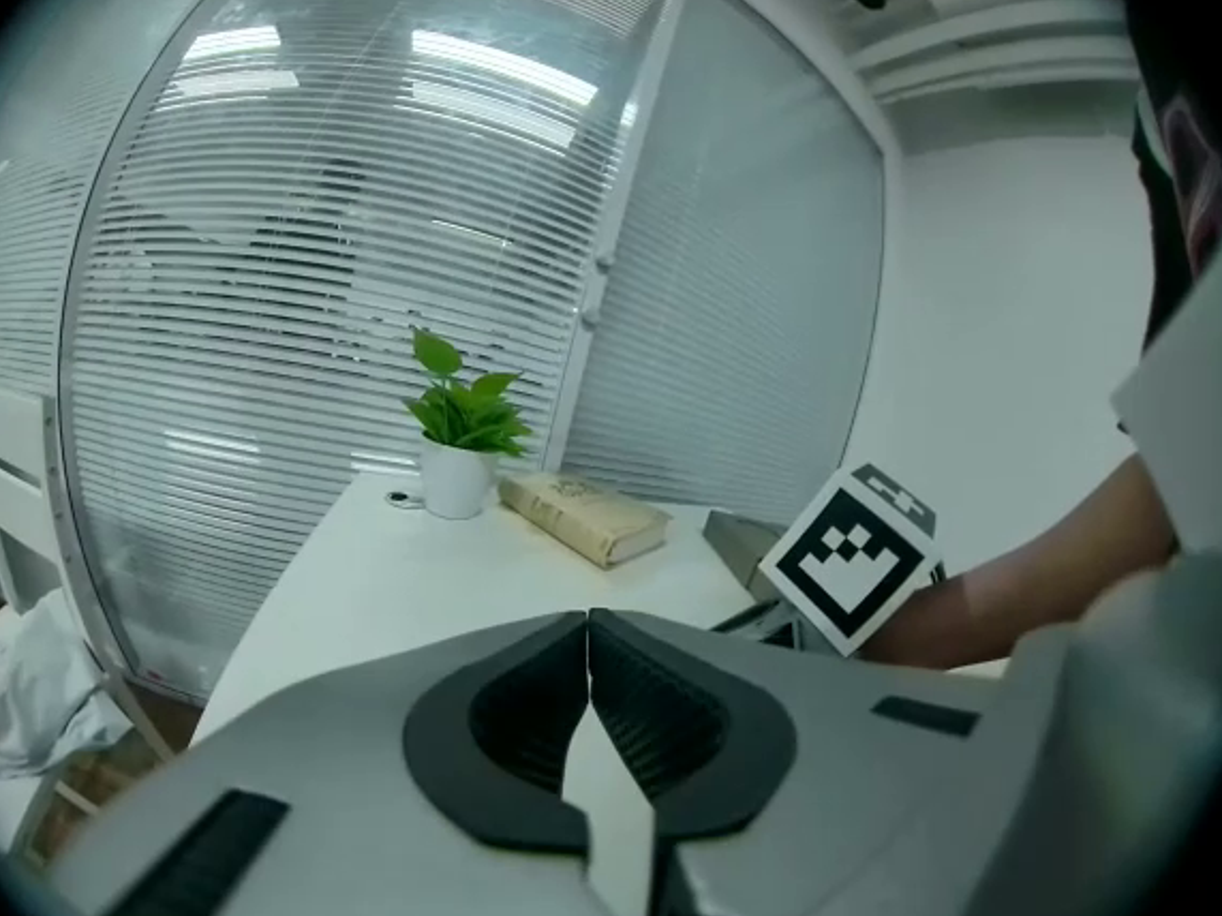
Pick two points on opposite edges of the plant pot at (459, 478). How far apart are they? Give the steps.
True size ≈ 8.0 cm
Edge pixels: (423, 475), (485, 489)
Apparent size = sqrt((485 - 423)^2 + (489 - 475)^2) = 64 px
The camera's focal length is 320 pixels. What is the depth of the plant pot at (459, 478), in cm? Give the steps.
Distance from the camera = focal length * true size / apparent size = 320 * 8.0 / 64 = 40.0 cm
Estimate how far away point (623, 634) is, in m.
0.087
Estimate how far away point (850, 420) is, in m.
1.007
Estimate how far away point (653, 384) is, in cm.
64.3
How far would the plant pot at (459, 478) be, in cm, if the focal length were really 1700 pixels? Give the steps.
Distance from the camera = focal length * true size / apparent size = 1700 * 8.0 / 64 = 212.5 cm
